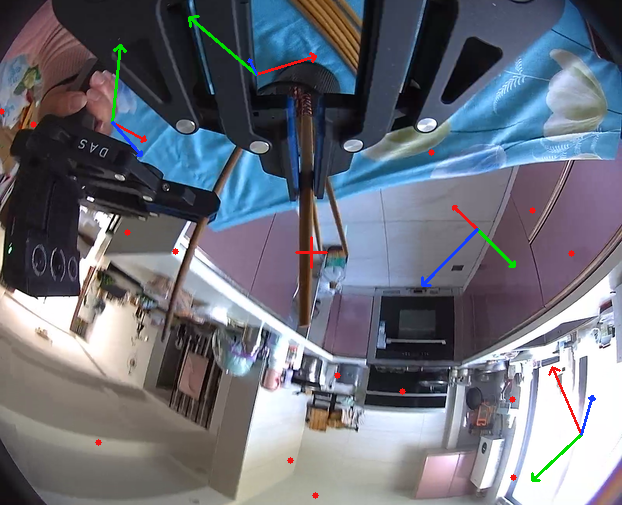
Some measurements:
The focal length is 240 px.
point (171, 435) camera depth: 194.4 centimeters.
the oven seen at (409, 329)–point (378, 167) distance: 207.1 centimeters.
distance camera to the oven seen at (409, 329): 203.2 centimeters.
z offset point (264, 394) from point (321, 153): 149.9 centimeters.
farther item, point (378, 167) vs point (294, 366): Point (294, 366).
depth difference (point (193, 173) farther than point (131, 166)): 32.4 centimeters.
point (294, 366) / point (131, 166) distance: 193.1 centimeters.
